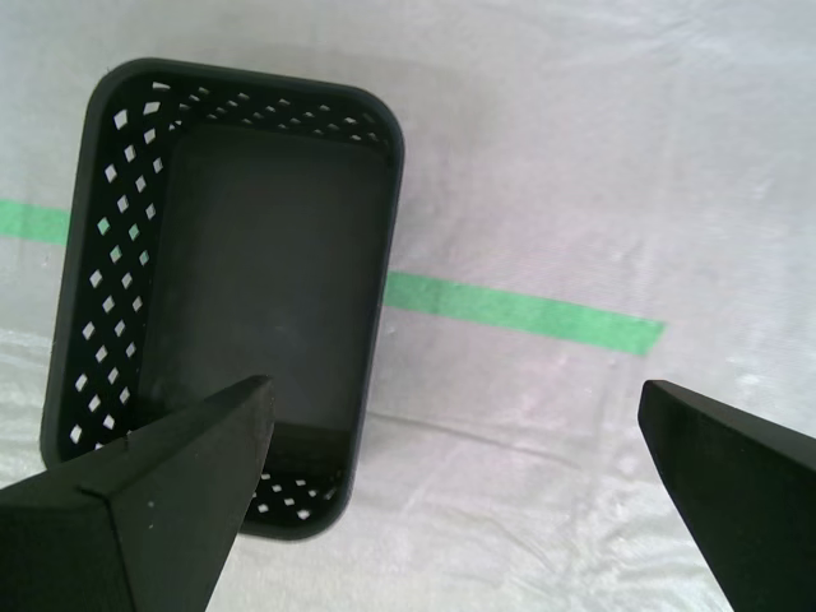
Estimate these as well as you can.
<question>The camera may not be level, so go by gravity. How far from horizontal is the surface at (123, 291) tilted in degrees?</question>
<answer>87°.</answer>
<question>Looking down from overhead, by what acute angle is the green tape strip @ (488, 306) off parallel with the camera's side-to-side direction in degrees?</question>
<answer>11°.</answer>
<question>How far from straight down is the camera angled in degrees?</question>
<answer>3°.</answer>
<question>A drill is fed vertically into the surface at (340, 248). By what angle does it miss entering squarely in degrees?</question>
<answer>1°.</answer>
